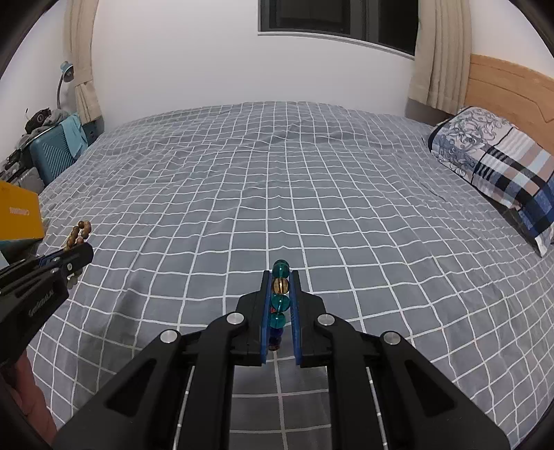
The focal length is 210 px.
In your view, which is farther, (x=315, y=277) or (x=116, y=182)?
(x=116, y=182)

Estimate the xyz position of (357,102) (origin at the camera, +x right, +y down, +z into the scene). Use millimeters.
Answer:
(370, -610, 887)

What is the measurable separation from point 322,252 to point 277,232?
0.07 metres

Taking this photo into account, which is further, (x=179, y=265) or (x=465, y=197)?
(x=465, y=197)

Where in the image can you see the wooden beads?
(78, 233)

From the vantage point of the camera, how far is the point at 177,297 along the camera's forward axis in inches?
8.44

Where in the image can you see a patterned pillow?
(499, 166)

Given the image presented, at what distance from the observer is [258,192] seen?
0.42m

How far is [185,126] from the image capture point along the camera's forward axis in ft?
2.43

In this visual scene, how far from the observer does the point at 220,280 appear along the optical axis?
0.787 ft

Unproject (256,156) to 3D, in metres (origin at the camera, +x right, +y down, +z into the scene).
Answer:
(-0.072, -0.189, 0.565)

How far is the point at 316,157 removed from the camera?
0.57m

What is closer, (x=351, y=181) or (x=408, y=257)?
(x=408, y=257)

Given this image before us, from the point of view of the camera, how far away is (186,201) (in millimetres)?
387

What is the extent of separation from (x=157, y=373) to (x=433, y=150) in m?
0.94

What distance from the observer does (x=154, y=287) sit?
21.9 cm

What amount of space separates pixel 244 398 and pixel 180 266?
0.18 metres

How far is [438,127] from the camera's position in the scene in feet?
2.05

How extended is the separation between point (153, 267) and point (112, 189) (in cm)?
38.0
